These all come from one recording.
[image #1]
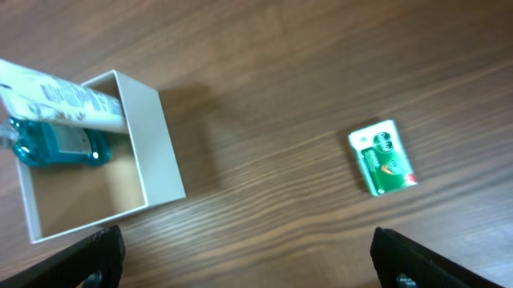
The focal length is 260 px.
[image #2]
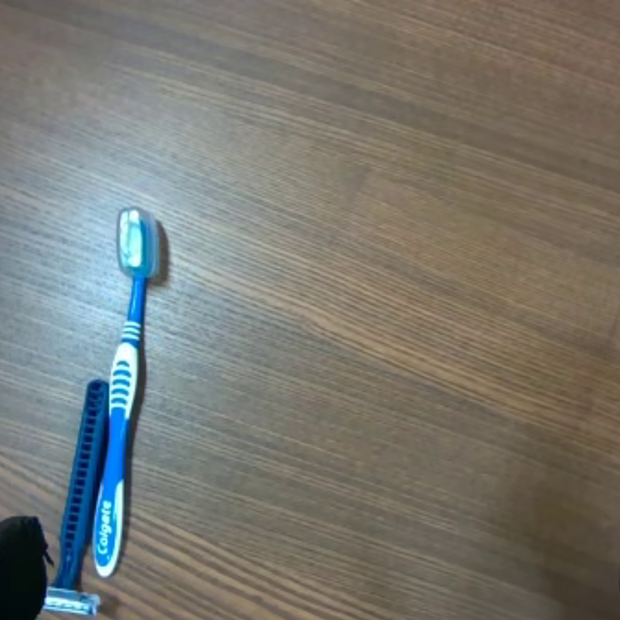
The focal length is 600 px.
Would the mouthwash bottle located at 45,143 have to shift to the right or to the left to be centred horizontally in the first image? Right.
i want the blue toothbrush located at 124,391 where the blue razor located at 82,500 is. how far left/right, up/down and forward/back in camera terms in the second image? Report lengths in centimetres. Left by 2.0 cm; down by 5.5 cm; back by 0.6 cm.
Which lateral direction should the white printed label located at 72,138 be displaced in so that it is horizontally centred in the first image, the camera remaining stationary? Right.
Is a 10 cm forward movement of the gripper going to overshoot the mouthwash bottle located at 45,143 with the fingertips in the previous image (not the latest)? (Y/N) N.
